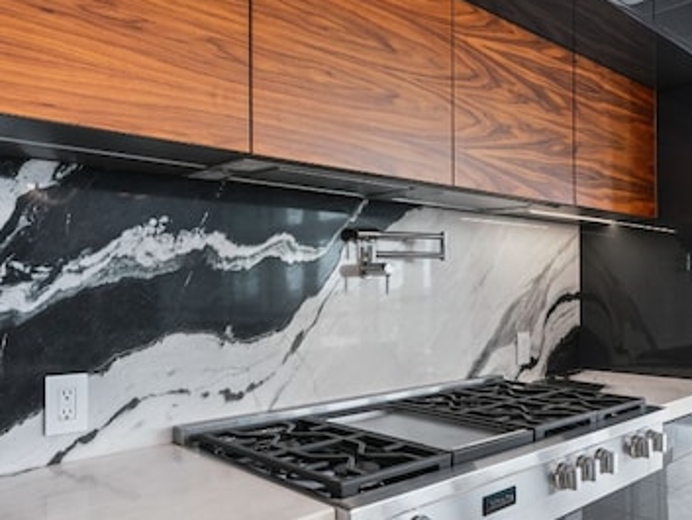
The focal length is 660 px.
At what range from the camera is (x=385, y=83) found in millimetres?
1648

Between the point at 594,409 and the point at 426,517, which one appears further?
the point at 594,409

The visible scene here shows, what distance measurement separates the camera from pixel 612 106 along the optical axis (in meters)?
2.40

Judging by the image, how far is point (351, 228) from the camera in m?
2.04

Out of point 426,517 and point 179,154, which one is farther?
point 179,154

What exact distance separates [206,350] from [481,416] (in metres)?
0.76

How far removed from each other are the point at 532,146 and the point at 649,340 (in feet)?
3.59

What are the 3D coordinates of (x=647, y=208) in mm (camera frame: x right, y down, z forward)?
(1219, -208, 2518)

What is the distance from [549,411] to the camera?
1.84 metres

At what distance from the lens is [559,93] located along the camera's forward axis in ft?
7.08

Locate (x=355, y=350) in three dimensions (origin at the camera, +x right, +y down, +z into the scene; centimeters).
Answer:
(4, 28, 203)

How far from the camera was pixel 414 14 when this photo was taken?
1732 mm

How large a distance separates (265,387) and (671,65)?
6.12 ft

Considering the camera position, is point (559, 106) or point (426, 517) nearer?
point (426, 517)

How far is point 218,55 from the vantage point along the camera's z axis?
4.55 feet

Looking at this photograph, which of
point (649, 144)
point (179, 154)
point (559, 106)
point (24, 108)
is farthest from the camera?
point (649, 144)

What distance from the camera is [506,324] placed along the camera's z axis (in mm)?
2481

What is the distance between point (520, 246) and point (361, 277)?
2.65ft

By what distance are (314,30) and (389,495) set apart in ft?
3.32

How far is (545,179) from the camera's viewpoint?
6.80 ft

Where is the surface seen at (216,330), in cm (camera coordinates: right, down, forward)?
(-32, 18, 175)

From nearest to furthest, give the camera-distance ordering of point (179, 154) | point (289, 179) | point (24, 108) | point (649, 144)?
point (24, 108) < point (179, 154) < point (289, 179) < point (649, 144)

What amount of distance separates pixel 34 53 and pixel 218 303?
75 cm
